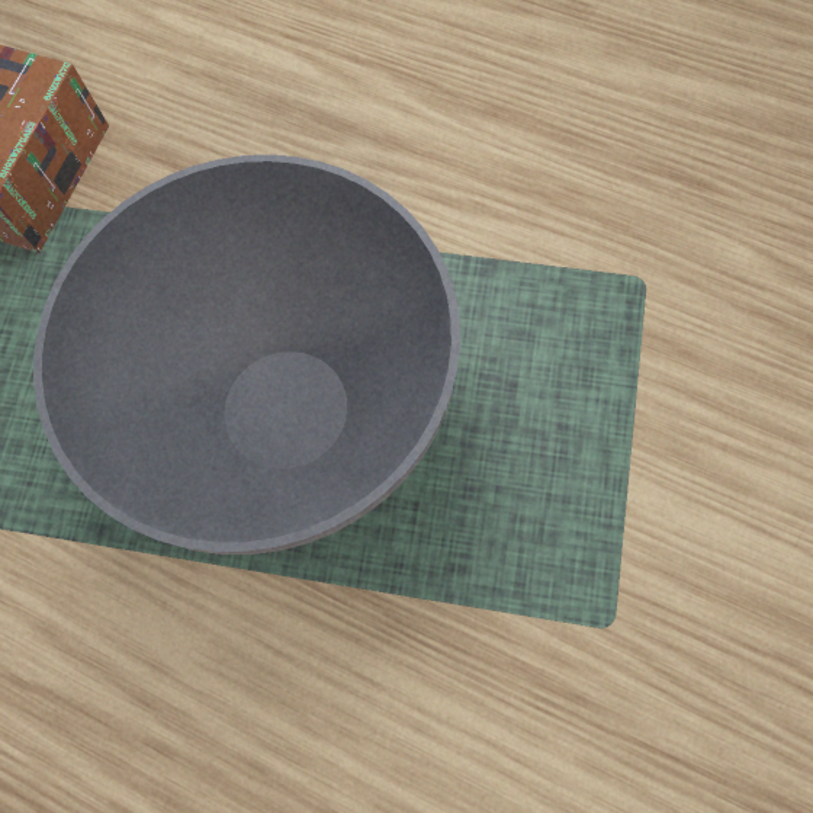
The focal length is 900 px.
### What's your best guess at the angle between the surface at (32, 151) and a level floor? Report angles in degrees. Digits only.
89

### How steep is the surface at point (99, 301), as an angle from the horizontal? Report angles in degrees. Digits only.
72

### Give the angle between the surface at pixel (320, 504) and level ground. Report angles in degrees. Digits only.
52

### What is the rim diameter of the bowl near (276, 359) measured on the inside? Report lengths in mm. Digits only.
202

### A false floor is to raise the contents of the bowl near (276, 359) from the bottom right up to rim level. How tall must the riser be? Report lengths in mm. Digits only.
107

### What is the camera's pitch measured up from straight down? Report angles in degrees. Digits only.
20

